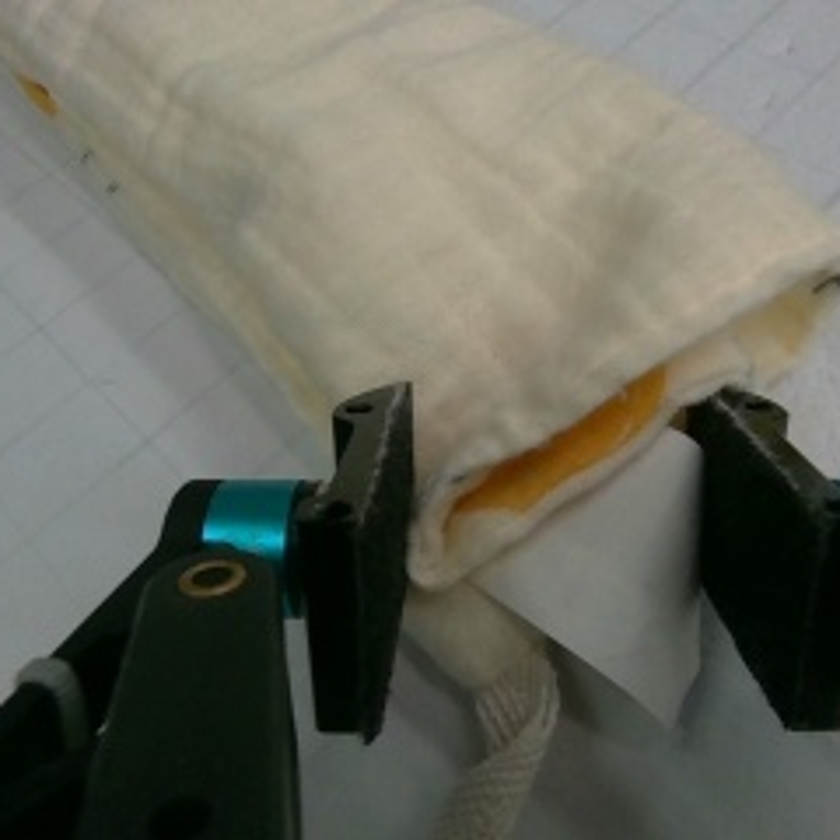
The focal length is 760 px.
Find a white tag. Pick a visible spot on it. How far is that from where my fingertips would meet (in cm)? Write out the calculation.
Where the fingertips would meet: at (531, 477), depth ~ 11.2 cm
White tag: at (624, 593), depth ~ 8.6 cm
Forward = object depth - fingertip depth = 8.6 - 11.2 = -2.6 cm
Right of the fingertips ~ 0.9 cm
Down from the fingertips ~ 1.1 cm
Distance = sqrt(forward**2 + right**2 + down**2) = sqrt((-2.6)**2 + 0.9**2 + 1.1**2) = 3.0 cm
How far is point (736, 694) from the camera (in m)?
0.089
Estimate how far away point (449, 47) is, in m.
0.149
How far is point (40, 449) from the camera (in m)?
0.131
